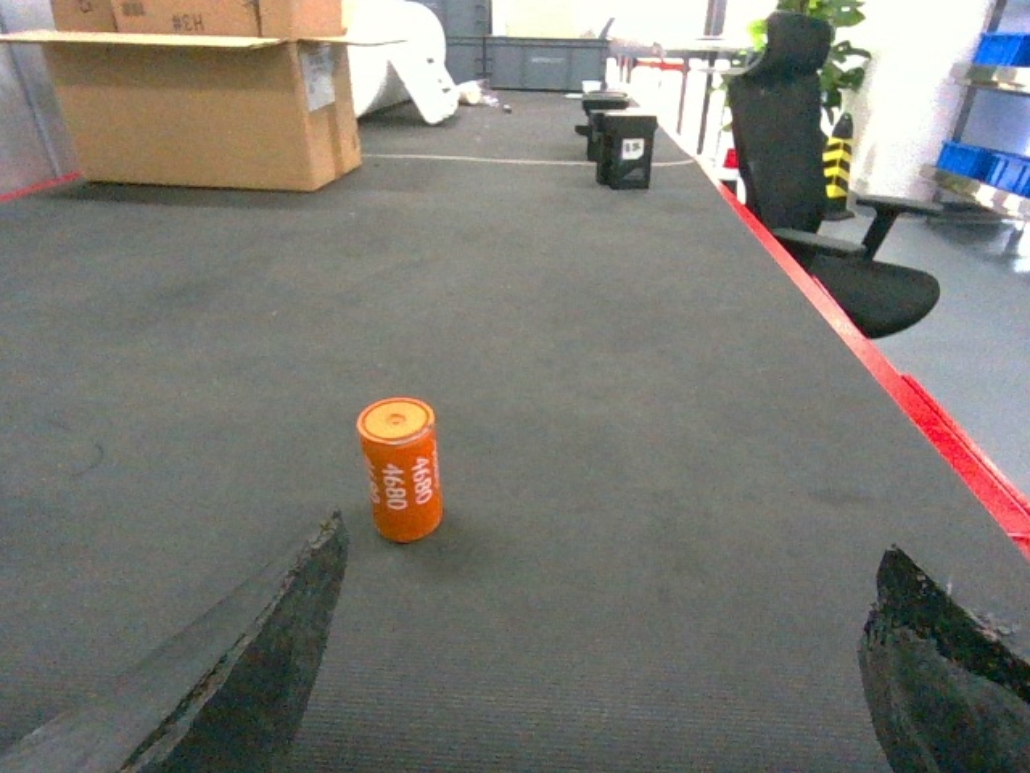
A gripper closing on the orange battery needs an opening of about 0.042 m.
The physical length of the orange battery comes to roughly 0.090 m.
